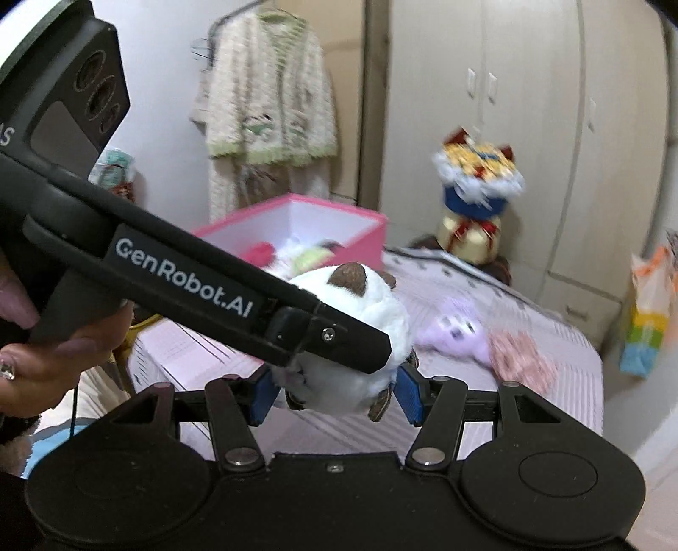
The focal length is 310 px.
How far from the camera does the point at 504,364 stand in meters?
0.324

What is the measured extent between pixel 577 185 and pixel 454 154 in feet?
1.535

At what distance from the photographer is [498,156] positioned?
0.753m

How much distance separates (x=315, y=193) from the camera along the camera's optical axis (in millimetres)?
1429

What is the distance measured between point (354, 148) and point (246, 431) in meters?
1.410

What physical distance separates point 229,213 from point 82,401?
87.9cm

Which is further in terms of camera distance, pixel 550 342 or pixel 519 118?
pixel 519 118

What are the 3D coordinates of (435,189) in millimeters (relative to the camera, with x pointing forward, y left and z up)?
(1083, -372, 387)

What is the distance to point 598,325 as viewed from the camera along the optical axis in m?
0.901

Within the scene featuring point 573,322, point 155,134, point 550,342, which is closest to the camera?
point 550,342

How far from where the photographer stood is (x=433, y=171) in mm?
1055

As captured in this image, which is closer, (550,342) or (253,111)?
(550,342)

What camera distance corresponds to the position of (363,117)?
89.5 centimetres

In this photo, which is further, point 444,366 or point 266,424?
point 444,366

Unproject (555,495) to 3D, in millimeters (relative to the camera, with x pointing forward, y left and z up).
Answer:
(36, -38, -35)

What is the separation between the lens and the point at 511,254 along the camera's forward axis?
1020 mm

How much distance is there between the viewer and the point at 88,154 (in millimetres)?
106

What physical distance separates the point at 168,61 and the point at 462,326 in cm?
170.4

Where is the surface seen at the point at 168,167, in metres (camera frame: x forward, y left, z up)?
(1.398, 0.870, 0.662)

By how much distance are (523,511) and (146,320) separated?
129.2 centimetres

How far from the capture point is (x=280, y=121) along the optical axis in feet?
3.525

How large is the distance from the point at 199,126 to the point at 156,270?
1776 mm

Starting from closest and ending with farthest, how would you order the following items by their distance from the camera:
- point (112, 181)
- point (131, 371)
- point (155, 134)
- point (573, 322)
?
point (131, 371) < point (573, 322) < point (112, 181) < point (155, 134)
